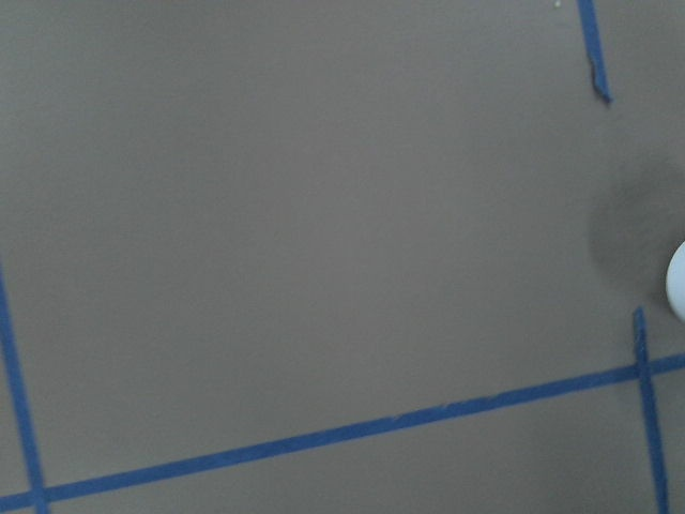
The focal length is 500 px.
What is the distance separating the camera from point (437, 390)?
12.96 inches

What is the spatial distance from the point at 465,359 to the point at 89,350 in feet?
0.805

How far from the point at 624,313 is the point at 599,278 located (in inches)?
1.12

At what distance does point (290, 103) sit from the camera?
0.323 meters

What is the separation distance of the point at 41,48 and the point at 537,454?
1.374 ft

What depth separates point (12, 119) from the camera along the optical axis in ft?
1.045

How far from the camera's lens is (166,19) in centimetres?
31.9

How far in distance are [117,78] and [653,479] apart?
442 mm

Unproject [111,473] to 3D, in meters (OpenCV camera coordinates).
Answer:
(-0.152, 0.140, 0.326)

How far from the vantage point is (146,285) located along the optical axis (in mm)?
323

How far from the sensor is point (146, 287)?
323 millimetres

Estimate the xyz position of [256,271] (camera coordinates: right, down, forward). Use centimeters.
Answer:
(-5.7, 0.8, 32.5)

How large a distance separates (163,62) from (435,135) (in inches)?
7.14

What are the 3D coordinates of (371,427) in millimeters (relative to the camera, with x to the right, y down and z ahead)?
(19, 111, 329)

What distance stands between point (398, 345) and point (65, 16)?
11.90 inches

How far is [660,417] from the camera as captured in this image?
33.3 cm

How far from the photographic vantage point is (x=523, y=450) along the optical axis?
33.1 cm

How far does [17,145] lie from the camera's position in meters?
0.319
